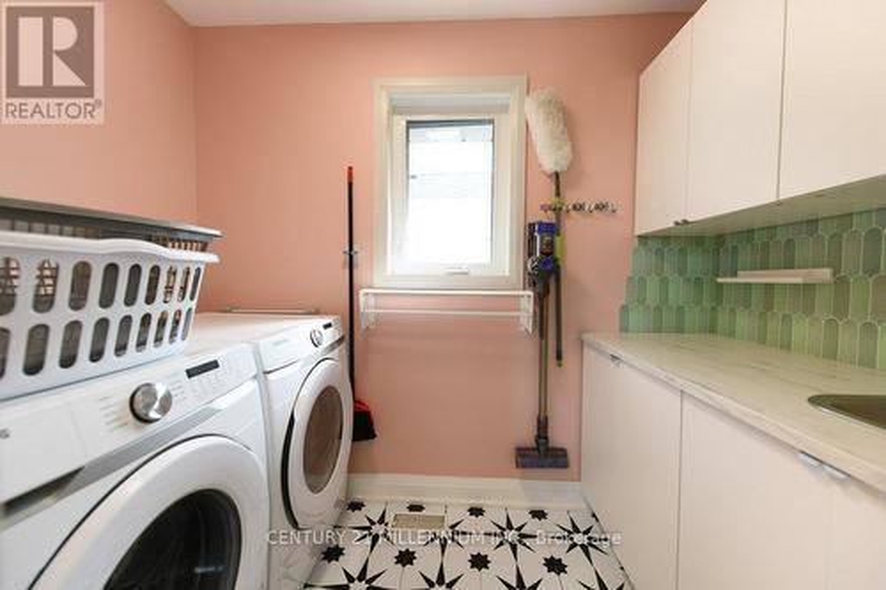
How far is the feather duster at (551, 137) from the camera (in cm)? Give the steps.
Endpoints: (541, 89), (557, 173)
Real size ≈ 36.0 cm
Size in the image = sqrt((557 - 541)^2 + (173 - 89)^2) = 86 px
Focal length ≈ 380 px
Depth = focal length * real size / size in the image = 380 * 36.0 / 86 = 159.1 cm
